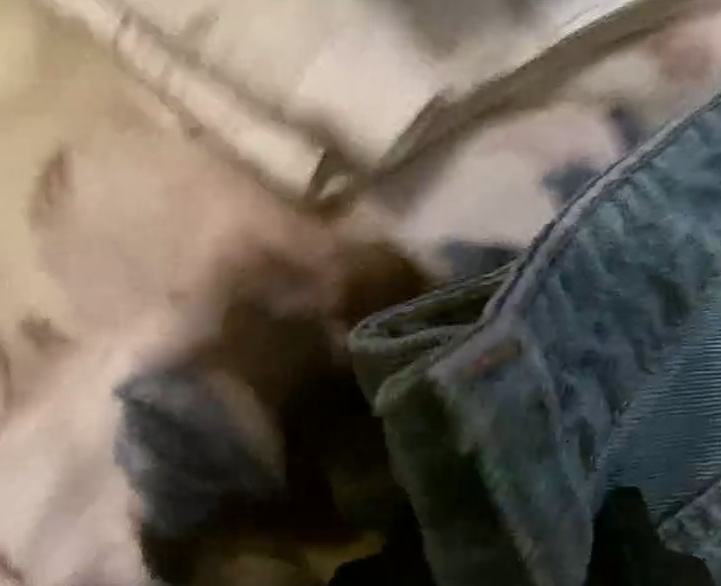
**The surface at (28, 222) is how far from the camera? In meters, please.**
0.113

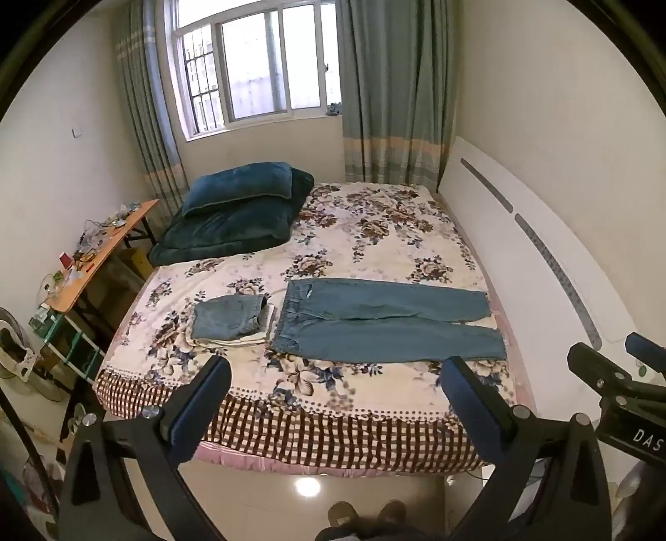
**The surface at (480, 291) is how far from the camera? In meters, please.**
1.007

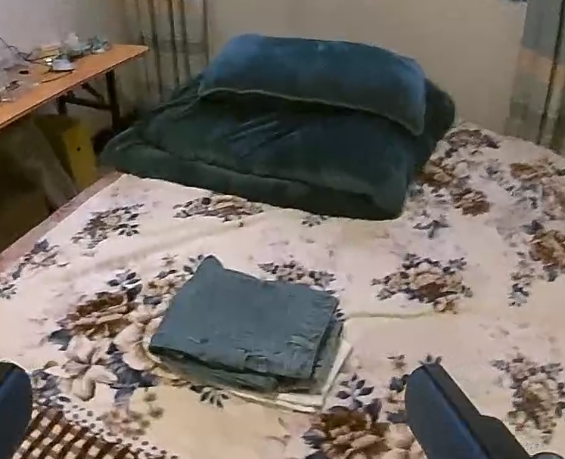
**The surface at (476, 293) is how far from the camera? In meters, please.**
1.009

